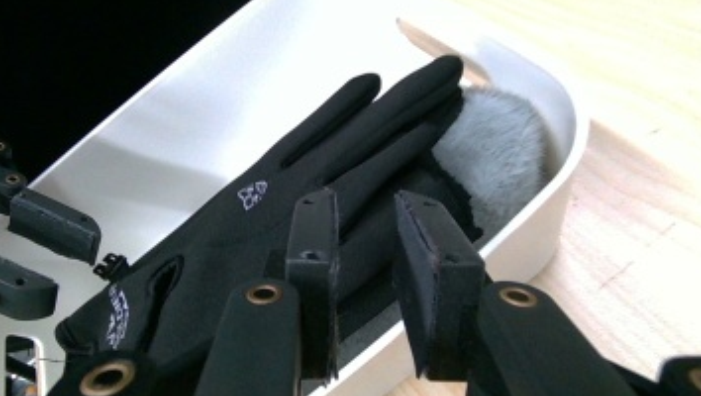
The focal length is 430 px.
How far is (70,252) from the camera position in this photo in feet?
0.61

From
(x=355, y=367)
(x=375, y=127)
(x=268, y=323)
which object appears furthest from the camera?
(x=375, y=127)

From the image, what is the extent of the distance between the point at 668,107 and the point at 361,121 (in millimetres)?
166

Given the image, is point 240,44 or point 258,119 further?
point 258,119

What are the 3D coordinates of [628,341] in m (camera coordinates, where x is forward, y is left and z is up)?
(0.187, -0.116, -0.060)

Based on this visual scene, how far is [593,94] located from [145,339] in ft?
0.84

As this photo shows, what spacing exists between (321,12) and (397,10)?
6.0cm

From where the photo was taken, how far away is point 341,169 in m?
0.17

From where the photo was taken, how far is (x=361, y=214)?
0.14 meters

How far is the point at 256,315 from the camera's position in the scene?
6.5 centimetres

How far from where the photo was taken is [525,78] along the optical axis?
16.1 centimetres

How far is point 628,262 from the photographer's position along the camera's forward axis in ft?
0.66

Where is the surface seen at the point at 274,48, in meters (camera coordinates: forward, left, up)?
(0.263, 0.048, 0.093)

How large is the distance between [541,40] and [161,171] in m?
0.26

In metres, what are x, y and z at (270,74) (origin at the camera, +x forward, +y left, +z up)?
(0.272, 0.052, 0.079)

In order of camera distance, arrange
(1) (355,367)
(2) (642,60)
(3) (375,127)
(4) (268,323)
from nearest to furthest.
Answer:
(4) (268,323)
(1) (355,367)
(3) (375,127)
(2) (642,60)

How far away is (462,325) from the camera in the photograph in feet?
0.24

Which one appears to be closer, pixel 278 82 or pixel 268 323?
pixel 268 323

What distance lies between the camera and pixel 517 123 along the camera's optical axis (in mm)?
163

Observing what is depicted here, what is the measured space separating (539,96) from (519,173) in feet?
0.09

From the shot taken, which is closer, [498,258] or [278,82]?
[498,258]

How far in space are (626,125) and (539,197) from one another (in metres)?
0.14

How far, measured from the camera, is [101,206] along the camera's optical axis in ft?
0.88
